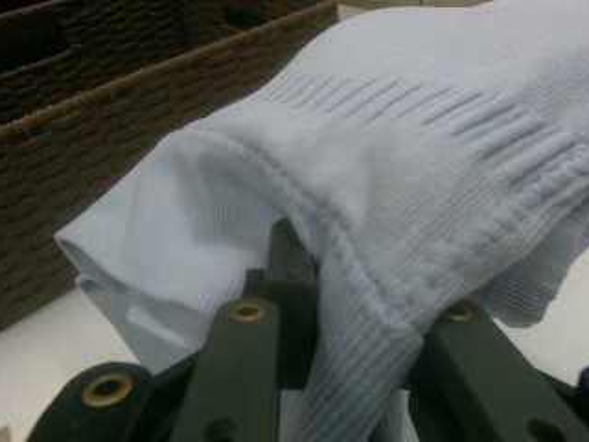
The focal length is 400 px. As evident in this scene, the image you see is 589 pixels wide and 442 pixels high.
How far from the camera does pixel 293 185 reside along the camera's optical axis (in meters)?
0.09

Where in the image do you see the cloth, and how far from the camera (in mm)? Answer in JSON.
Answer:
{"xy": [420, 157], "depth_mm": 80}

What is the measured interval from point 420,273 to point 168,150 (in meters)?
0.10

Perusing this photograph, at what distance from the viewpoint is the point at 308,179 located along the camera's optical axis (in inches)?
3.55

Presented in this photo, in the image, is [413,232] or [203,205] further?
[203,205]

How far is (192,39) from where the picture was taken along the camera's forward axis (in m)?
0.52

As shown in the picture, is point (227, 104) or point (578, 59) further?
point (227, 104)

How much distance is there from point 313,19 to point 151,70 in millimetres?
152

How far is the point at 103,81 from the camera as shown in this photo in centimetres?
48.1

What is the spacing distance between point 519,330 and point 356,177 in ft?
0.69

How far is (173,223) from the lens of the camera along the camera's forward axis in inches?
5.06

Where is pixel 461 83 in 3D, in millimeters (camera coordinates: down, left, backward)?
(-31, -37, -90)

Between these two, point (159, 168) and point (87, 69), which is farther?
point (87, 69)

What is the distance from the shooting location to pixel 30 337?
0.853 ft

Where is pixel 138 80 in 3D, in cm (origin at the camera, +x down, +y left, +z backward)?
(-8.8, 9.8, -25.0)

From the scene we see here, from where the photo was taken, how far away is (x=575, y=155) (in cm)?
7.9

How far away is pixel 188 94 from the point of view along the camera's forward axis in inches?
10.97

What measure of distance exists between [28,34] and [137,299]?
1.368 ft
